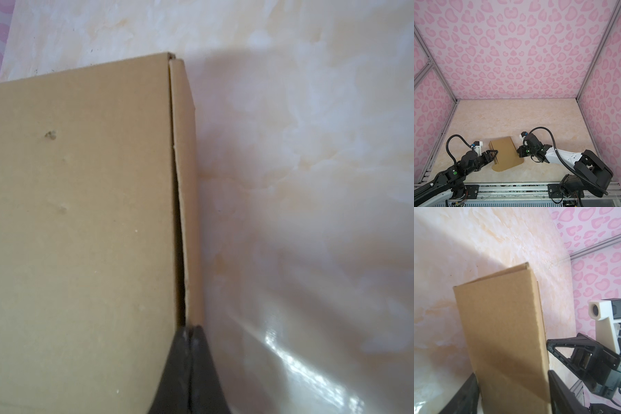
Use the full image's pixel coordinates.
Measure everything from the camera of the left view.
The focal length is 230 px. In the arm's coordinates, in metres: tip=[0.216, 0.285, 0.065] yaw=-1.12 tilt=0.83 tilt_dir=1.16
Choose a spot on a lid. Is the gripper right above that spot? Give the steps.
Lid: pixel (48, 215)
Where the gripper would land: (239, 306)
Error right in the picture ≈ -0.061 m
Error up in the picture ≈ 0.049 m
Picture right, in the arm's axes = (cos(yaw), sin(yaw)) = (cos(-1.12), sin(-1.12)) = (0.436, -0.900)
Picture up, in the arm's axes = (-sin(yaw), cos(yaw)) = (0.900, 0.436)
Move = error right × picture right + error up × picture up = -0.061 × (0.436, -0.900) + 0.049 × (0.900, 0.436) = (0.018, 0.076) m
Goal = tip + move = (0.216, 0.285) + (0.018, 0.076) = (0.234, 0.361) m
Distance to move = √(0.018² + 0.076²) = 0.078 m
Lined up (within 0.02 m)? 0.078 ≥ 0.02, so no
